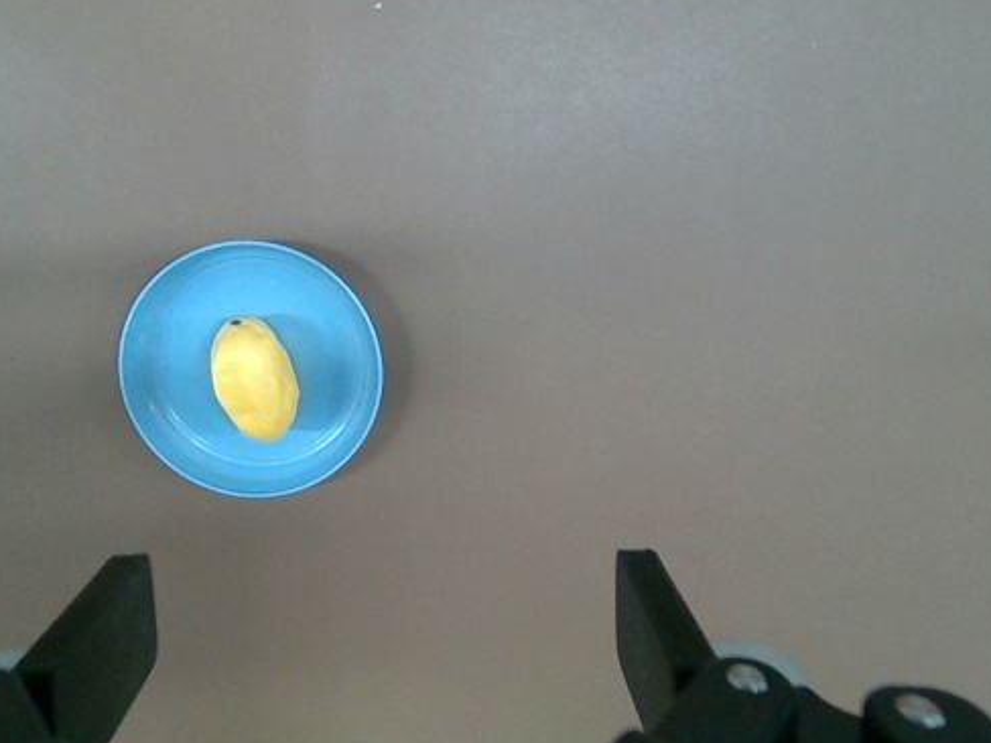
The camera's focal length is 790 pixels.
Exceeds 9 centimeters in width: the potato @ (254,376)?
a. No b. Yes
a.

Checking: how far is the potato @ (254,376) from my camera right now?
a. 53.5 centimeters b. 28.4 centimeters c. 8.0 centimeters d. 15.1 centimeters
a.

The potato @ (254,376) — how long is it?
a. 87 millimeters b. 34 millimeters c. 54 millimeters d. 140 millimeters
a.

